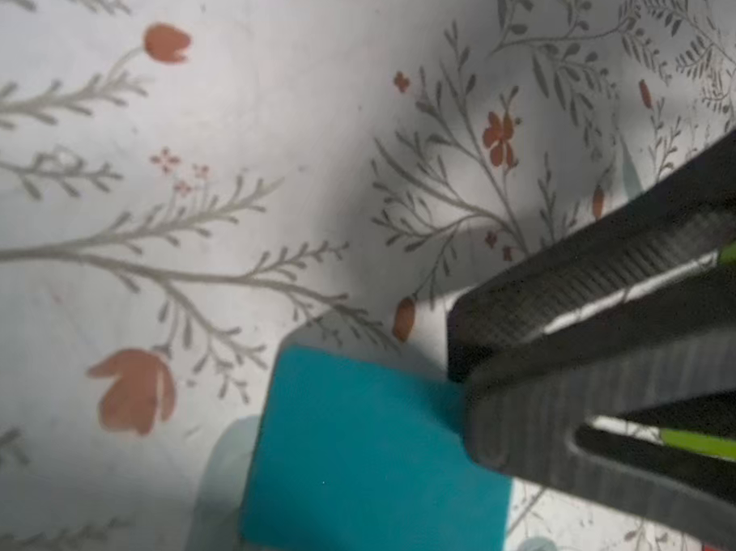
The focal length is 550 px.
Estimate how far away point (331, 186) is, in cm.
9.9
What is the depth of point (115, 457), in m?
0.07
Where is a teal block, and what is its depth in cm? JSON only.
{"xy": [370, 493], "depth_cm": 8.7}
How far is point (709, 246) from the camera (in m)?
0.09
